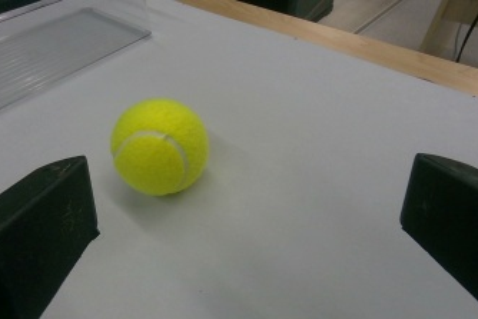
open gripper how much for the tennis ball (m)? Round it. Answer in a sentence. I'd put it at 0.06 meters.
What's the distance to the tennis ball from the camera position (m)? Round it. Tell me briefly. About 0.19 meters.
